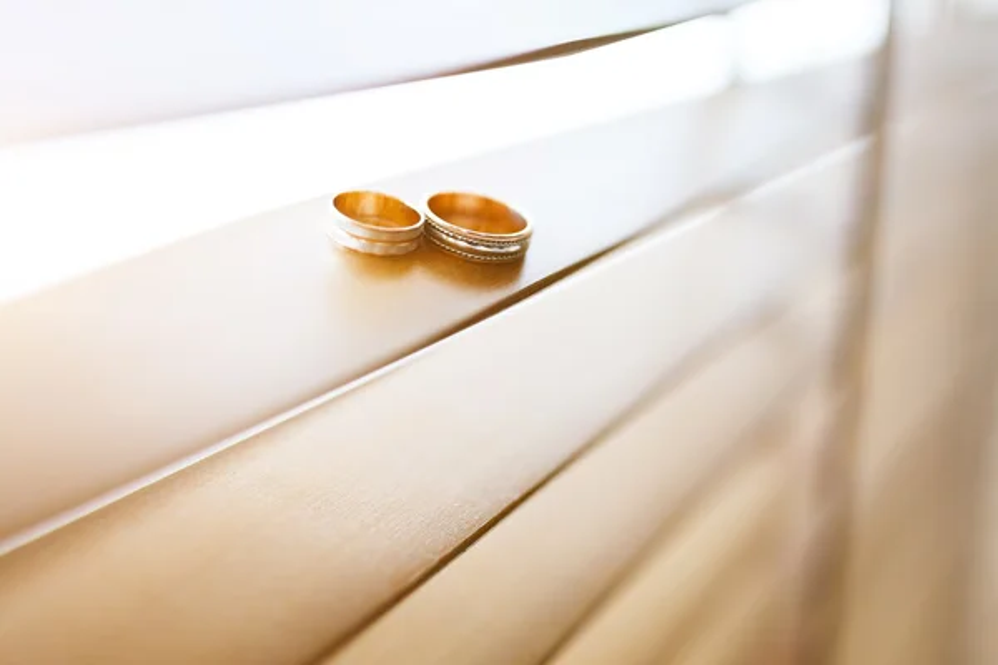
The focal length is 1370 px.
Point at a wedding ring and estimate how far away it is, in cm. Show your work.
Pixel: (476, 226)
Edges: (426, 211), (529, 243)
Size in pixels = sqrt((529 - 426)^2 + (243 - 211)^2) = 108 px
Physical size: about 2.2 cm
Depth = focal length * physical size / size in pixels = 1370 * 2.2 / 108 = 27.9 cm
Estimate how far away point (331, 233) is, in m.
0.265
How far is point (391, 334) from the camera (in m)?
0.245
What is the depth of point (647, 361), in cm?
29.0
